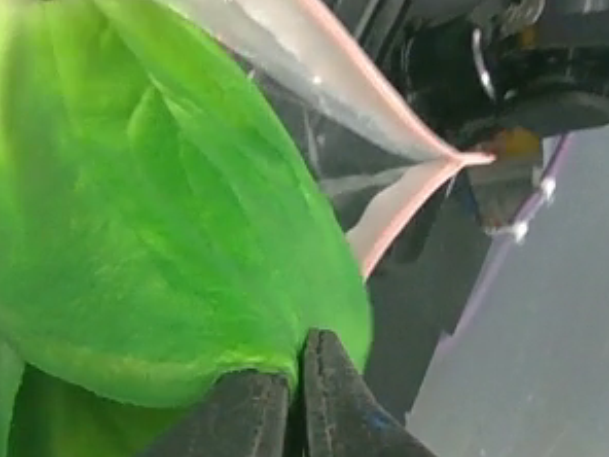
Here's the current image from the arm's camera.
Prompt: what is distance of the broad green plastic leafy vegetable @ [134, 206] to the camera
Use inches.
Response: Maybe 5.9in.

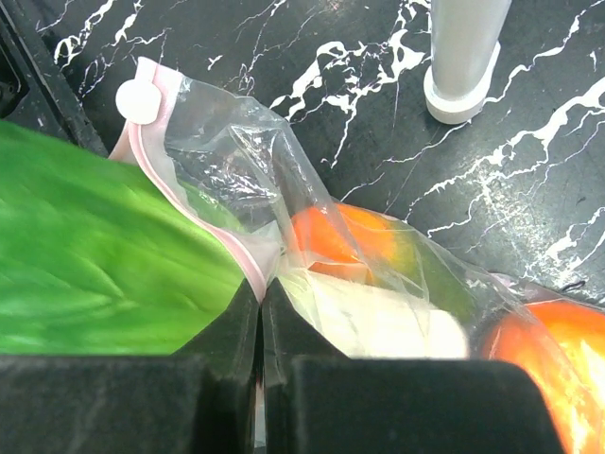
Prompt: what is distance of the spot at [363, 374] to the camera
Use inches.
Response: Maybe 1.3in.

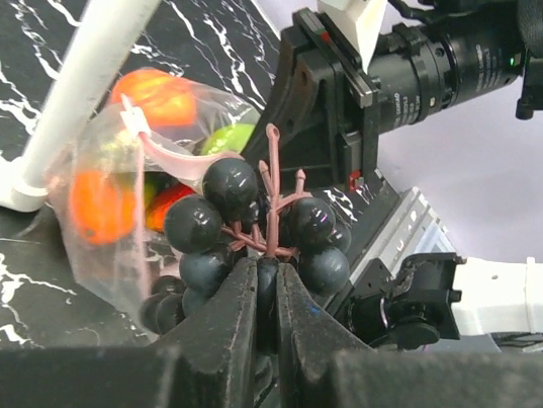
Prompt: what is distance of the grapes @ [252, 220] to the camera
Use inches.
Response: Maybe 6.2in.

